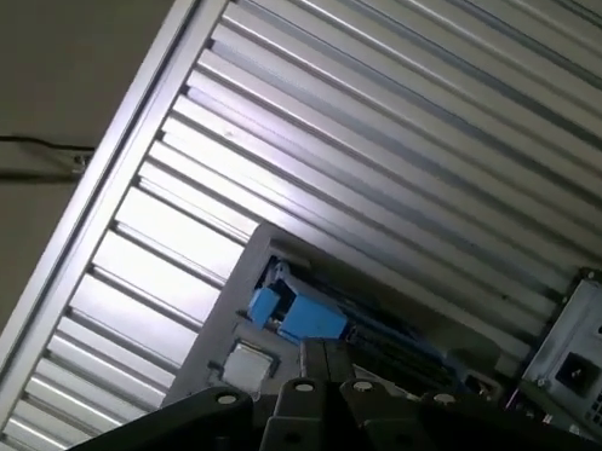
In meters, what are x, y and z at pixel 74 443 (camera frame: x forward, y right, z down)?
(0.381, -0.184, 0.177)

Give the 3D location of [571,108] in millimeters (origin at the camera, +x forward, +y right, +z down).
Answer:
(371, 208, -91)

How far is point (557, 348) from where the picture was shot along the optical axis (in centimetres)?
37.2

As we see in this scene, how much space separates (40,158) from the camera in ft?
3.340

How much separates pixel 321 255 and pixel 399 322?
0.078 m

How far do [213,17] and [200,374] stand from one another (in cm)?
27.4

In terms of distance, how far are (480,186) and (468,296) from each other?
0.285 ft

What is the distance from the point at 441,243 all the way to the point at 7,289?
1.005 metres

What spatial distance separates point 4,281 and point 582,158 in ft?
3.620

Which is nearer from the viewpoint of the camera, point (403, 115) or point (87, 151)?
point (403, 115)

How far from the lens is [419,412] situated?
107 millimetres

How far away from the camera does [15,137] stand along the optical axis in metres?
1.042

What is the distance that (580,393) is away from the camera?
0.334 metres

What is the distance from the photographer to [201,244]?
372mm

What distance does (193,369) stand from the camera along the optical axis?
0.371 m

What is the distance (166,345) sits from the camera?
37.7 cm

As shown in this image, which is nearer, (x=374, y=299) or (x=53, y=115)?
(x=374, y=299)

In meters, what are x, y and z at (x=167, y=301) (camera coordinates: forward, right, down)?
(0.375, -0.105, 0.060)

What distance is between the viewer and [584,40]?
36.7 centimetres

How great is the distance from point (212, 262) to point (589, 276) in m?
0.288

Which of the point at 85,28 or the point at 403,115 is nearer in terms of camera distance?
the point at 403,115
